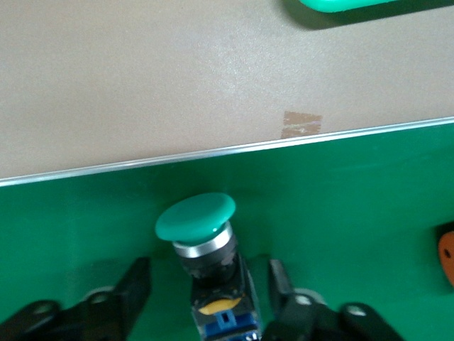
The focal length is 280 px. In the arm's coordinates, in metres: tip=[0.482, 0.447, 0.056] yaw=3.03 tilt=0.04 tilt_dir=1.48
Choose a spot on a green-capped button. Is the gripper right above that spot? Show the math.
Green-capped button: pixel (194, 220)
Where the gripper would land: (210, 271)
Gap right in the image ≈ -0.005 m
Gap up in the image ≈ 0.040 m
Image right, in the arm's axes = (cos(yaw), sin(yaw)) = (cos(3.03), sin(3.03)) = (-0.994, 0.111)
Image up, in the arm's axes = (-sin(yaw), cos(yaw)) = (-0.111, -0.994)
Move = gap right * image right + gap up * image up = -0.005 * (-0.994, 0.111) + 0.040 * (-0.111, -0.994) = (0.001, -0.040) m
Goal = tip + move = (0.482, 0.447) + (0.001, -0.040) = (0.483, 0.407) m
Distance to move = sqrt(0.001^2 + (-0.040)^2) = 0.040 m
Lined up (within 0.02 m)? 0.040 >= 0.02, so no
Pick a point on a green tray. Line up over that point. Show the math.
Green tray: pixel (350, 209)
Where the gripper would land: (210, 271)
Gap right in the image ≈ 0.079 m
Gap up in the image ≈ 0.039 m
Image right, in the arm's axes = (cos(yaw), sin(yaw)) = (cos(3.03), sin(3.03)) = (-0.994, 0.111)
Image up, in the arm's axes = (-sin(yaw), cos(yaw)) = (-0.111, -0.994)
Move = gap right * image right + gap up * image up = 0.079 * (-0.994, 0.111) + 0.039 * (-0.111, -0.994) = (-0.083, -0.030) m
Goal = tip + move = (0.482, 0.447) + (-0.083, -0.030) = (0.399, 0.417) m
Distance to move = sqrt((-0.083)^2 + (-0.030)^2) = 0.088 m
Lined up already (within 0.02 m)? 0.088 >= 0.02, so no
